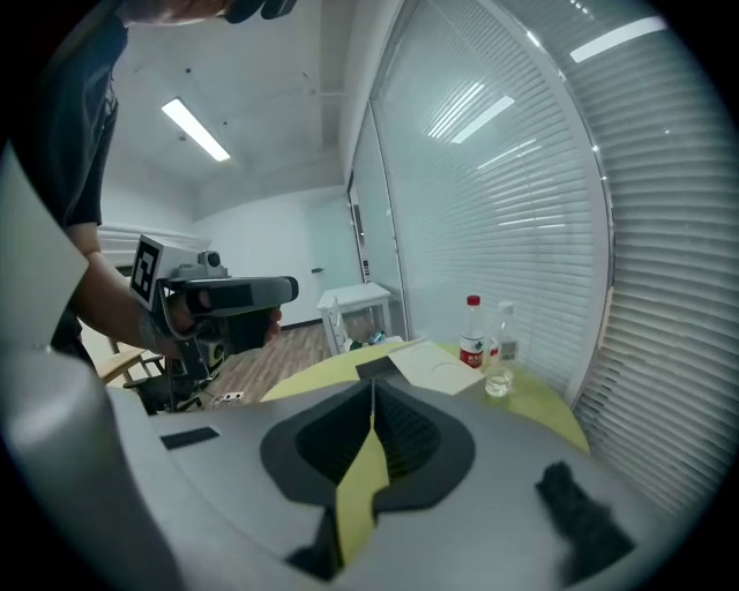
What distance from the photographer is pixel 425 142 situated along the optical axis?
2.108 ft

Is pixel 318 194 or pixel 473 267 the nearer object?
pixel 473 267

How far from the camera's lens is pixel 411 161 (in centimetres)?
80.0

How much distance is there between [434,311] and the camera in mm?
958

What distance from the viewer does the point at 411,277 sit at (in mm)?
1165

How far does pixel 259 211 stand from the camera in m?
2.71

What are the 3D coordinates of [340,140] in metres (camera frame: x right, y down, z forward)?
(-0.597, -2.770, 2.528)

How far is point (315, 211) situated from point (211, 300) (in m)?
3.37

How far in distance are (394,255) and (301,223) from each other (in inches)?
94.45

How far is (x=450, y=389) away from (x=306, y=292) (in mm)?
3156

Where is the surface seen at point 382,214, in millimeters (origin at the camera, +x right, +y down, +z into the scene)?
(82, -667, 1394)

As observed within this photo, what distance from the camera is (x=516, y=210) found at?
0.37 meters

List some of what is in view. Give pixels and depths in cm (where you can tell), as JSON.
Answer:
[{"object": "glass", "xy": [500, 367]}, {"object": "box", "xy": [433, 363], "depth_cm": 42.7}]

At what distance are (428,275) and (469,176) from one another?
1.791 feet

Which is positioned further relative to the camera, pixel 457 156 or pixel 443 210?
pixel 443 210

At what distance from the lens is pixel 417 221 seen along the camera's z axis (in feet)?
3.02

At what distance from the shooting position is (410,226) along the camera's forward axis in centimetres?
102.0

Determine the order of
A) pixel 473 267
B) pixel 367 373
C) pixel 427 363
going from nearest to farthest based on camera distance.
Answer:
pixel 427 363, pixel 367 373, pixel 473 267
